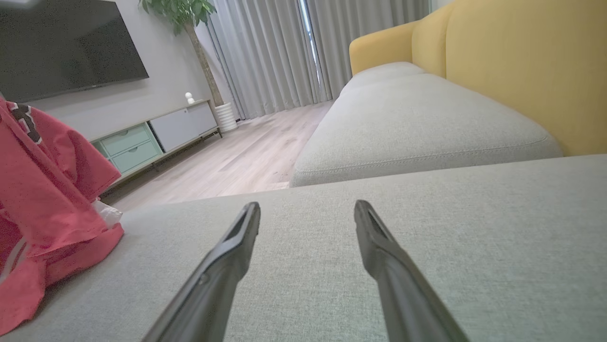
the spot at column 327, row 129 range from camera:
70.2 centimetres.
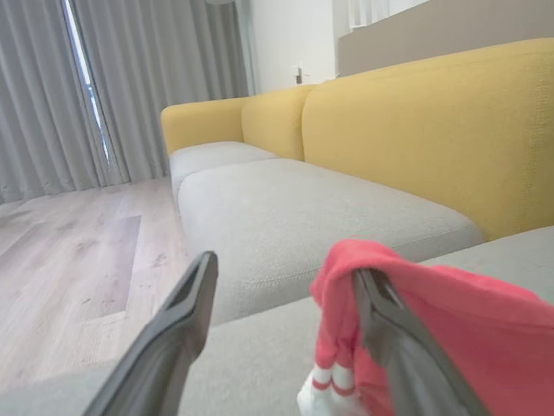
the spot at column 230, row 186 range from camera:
106.1 centimetres.
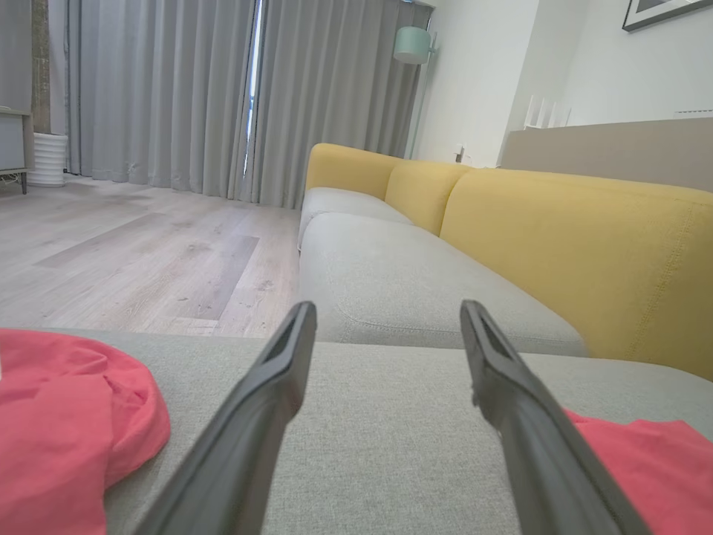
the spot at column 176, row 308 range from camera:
124.8 centimetres.
